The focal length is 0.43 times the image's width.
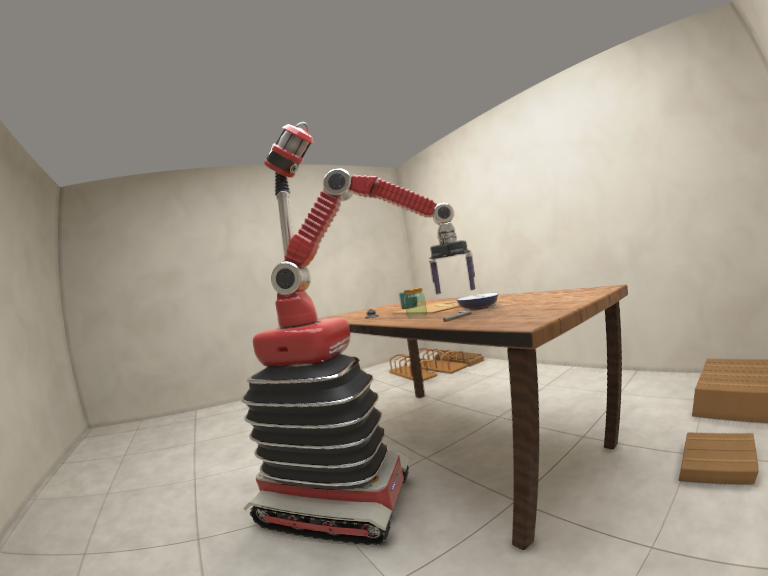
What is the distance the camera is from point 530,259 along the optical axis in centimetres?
269.4

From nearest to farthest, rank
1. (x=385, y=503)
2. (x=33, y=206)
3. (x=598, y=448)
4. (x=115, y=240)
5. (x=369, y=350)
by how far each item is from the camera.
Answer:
(x=385, y=503), (x=598, y=448), (x=33, y=206), (x=115, y=240), (x=369, y=350)

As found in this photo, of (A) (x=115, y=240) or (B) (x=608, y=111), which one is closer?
(B) (x=608, y=111)

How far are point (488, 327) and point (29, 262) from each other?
3192 millimetres

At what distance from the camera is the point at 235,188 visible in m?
3.11

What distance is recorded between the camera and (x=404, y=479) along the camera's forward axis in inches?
52.21

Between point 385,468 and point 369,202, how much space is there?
3.30 m

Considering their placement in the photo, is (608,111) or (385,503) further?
(608,111)

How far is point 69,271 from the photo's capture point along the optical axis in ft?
7.01

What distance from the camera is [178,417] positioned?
2.53 metres

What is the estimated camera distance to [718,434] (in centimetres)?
78.7

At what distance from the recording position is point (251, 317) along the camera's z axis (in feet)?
10.27

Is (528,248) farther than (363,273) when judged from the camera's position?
No

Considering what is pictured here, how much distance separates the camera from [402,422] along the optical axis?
2.09m

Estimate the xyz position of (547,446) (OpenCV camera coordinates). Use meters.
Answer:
(0.831, 0.806, 1.390)

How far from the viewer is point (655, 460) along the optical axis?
0.94 m

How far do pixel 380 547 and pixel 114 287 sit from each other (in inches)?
122.62

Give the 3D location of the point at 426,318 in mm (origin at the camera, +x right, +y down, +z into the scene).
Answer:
(170, 122, 1297)

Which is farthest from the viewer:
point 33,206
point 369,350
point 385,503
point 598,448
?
point 369,350

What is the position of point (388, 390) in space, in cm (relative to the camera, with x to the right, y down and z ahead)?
(4.0, 91.3, 282.4)

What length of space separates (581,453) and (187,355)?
324.3 cm

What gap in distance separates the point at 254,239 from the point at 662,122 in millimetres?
3738

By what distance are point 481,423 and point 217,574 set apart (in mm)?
1639
